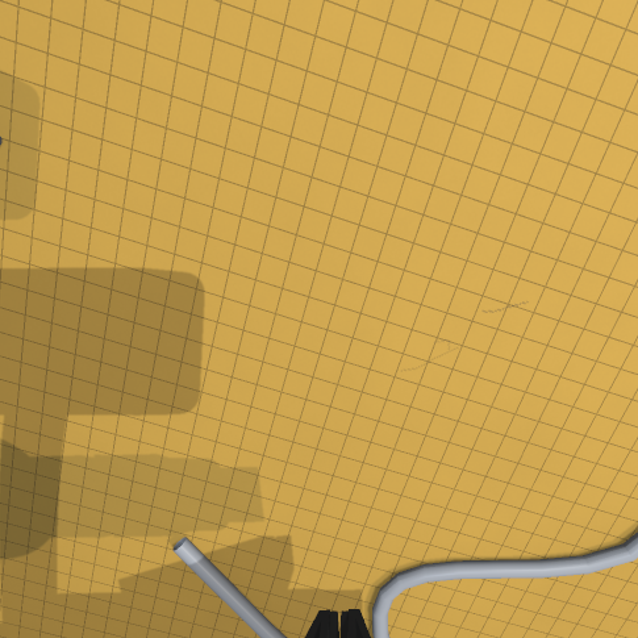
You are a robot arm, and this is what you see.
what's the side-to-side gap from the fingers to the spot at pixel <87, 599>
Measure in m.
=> 0.106m to the left
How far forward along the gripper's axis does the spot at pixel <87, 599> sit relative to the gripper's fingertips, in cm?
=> 6.1cm
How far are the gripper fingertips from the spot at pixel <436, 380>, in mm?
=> 79mm
